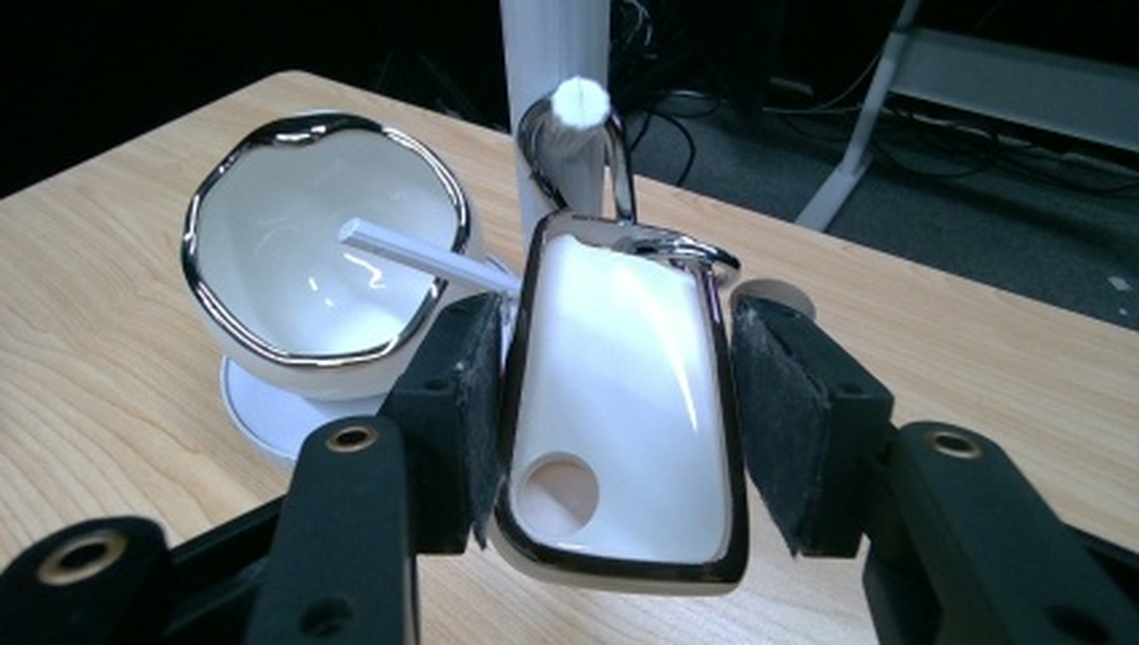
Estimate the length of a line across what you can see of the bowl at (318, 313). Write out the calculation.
Real span ≈ 12.5 cm
Edge pixels: (232, 357), (420, 143)
Span in pixels = √((420 - 232)² + (357 - 143)²) = 285 px
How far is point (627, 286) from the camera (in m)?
0.111
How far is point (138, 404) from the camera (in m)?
0.315
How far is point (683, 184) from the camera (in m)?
1.546
